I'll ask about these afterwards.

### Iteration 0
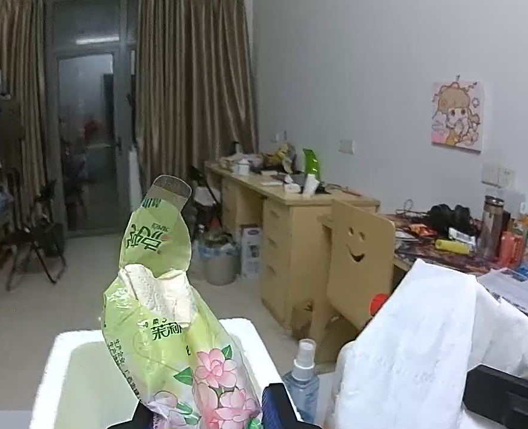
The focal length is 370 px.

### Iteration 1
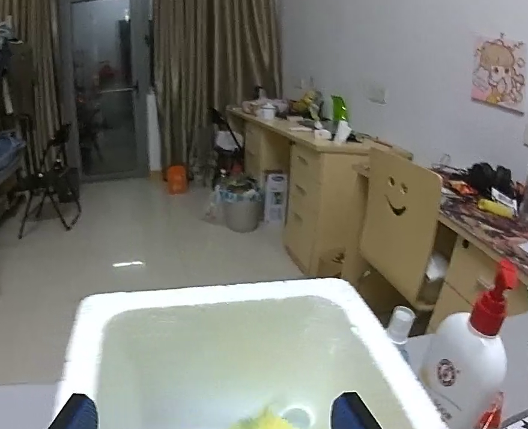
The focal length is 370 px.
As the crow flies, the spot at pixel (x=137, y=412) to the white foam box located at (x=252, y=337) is 0.09 m.
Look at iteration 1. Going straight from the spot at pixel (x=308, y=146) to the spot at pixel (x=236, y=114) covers 1.37 m.
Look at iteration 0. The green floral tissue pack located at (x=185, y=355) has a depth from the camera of 0.10 m.
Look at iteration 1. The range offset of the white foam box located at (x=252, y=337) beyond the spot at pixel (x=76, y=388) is 0.09 m.
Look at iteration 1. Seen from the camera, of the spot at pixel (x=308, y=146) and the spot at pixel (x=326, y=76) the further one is the spot at pixel (x=326, y=76).
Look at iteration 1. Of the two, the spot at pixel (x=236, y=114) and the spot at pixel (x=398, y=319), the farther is the spot at pixel (x=236, y=114).
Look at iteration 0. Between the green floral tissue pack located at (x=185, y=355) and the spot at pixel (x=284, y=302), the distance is 1.93 m.
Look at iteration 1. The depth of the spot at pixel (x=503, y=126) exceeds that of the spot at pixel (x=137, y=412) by 1.07 m.
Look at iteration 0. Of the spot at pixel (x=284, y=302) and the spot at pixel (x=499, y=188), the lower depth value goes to the spot at pixel (x=499, y=188).
